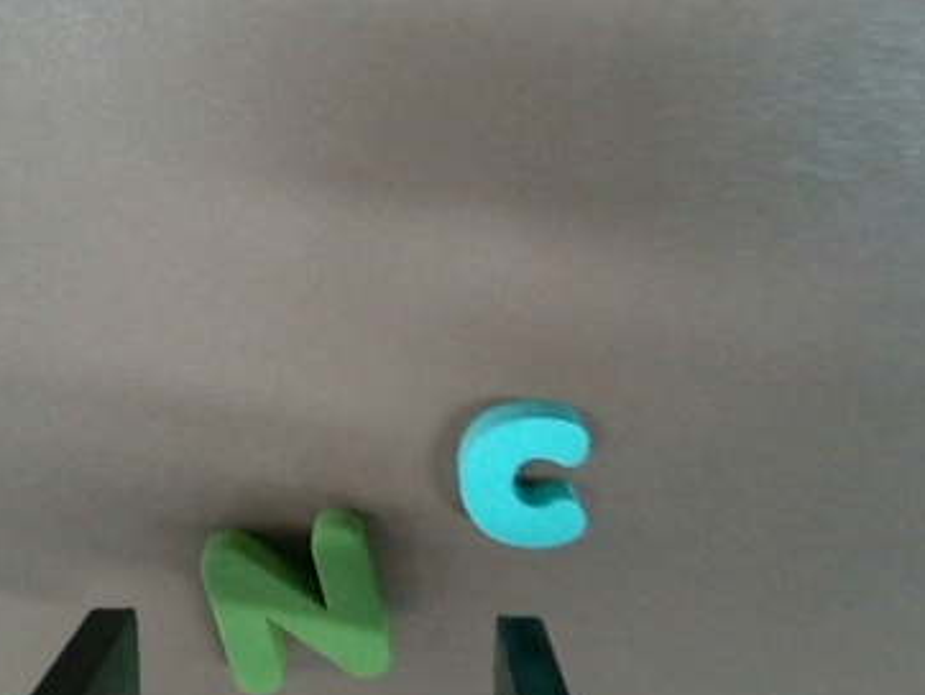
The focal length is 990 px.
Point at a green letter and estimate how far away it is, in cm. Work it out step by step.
Position in the image: (261, 599)
Edge pixels: (216, 620), (377, 588)
Size in the image = √((377 - 216)² + (620 - 588)²) = 164 px
Real size ≈ 3.0 cm
Depth = focal length × real size / size in the image = 990 × 3.0 / 164 = 18.1 cm
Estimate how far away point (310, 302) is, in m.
0.17
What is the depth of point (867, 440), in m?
0.17
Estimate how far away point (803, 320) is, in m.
0.17
